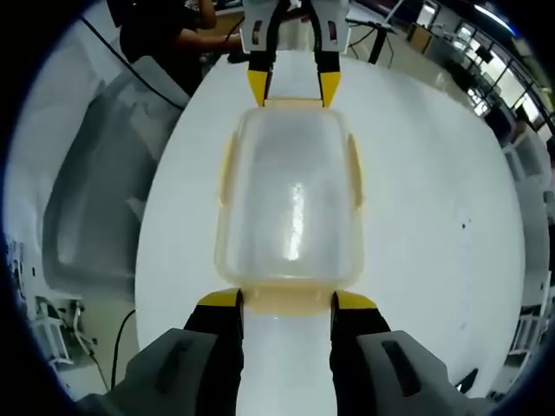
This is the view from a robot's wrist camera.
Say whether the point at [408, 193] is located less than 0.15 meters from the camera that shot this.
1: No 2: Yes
1
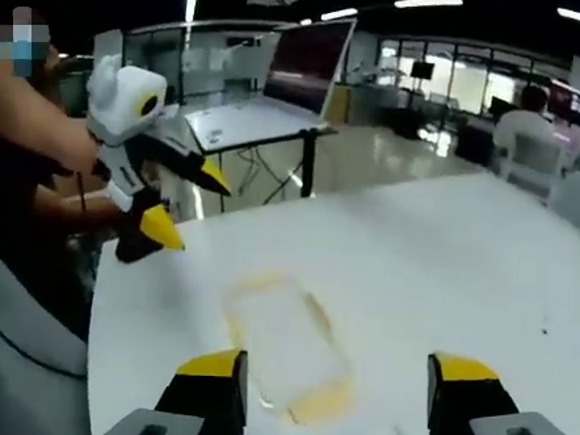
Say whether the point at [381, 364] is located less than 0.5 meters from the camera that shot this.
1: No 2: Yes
2
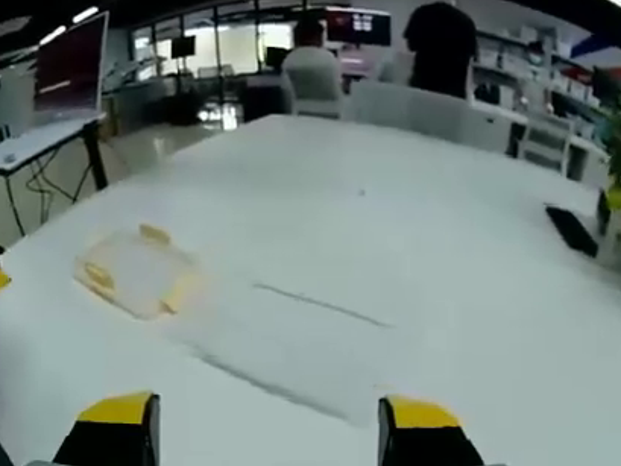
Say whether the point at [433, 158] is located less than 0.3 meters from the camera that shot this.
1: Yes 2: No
2
